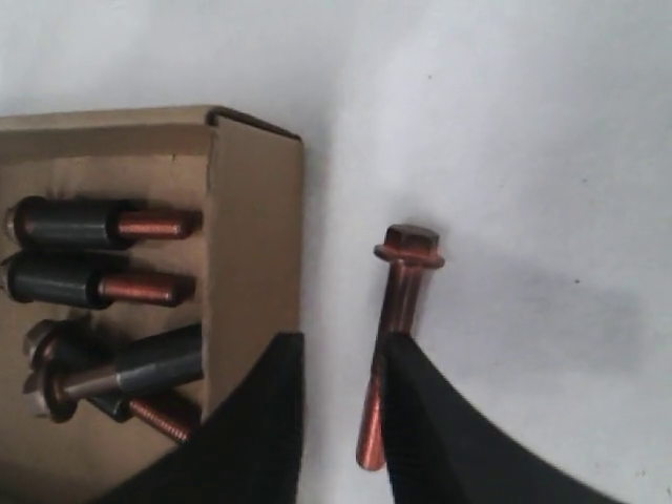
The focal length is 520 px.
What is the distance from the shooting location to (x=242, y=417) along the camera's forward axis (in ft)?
0.265

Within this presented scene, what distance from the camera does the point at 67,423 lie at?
208 mm

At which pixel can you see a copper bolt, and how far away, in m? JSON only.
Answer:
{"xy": [394, 316], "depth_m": 0.155}

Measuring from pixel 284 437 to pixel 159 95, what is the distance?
14.4cm

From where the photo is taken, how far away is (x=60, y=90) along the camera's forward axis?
20.5 cm

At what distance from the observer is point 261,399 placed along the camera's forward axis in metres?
0.086

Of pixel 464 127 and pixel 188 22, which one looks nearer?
pixel 464 127

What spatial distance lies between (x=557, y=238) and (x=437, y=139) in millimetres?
45

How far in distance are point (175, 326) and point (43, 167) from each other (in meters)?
0.088

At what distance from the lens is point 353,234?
0.546 ft

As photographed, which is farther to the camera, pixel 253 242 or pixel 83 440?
pixel 83 440

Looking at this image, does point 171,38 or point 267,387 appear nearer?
point 267,387

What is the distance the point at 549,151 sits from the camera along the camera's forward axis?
14.7 centimetres

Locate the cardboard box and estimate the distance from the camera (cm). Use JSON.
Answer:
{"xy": [247, 242], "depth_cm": 14.4}

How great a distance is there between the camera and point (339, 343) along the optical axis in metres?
0.169

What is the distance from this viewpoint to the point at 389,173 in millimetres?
162

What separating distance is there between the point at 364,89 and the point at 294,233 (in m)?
0.051

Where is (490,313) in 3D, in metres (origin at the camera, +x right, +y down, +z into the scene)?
(0.045, 0.025, 0.153)

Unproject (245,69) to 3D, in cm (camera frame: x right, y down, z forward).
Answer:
(-3.1, -5.5, 17.8)
